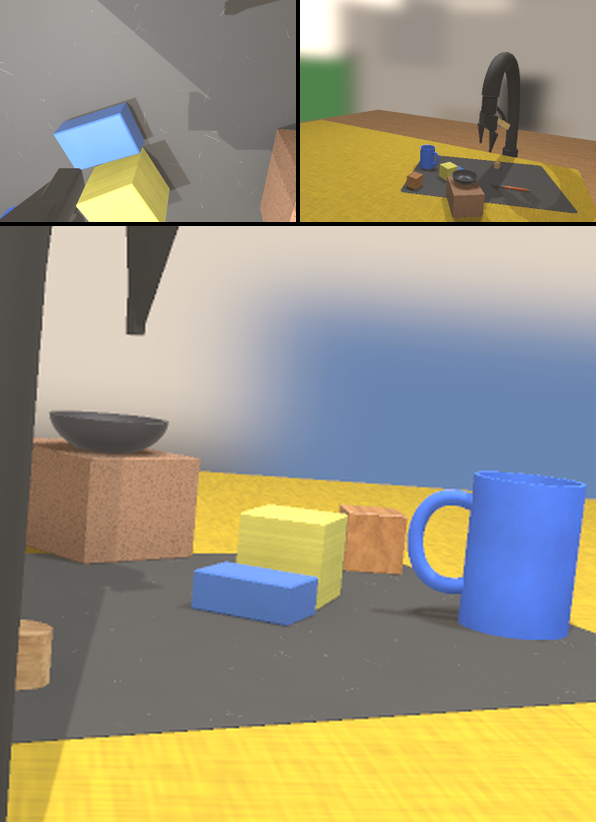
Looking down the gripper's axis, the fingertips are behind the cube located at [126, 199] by 10 centimeters.
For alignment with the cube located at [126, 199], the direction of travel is left.
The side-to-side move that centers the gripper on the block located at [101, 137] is 8 centimeters to the left.
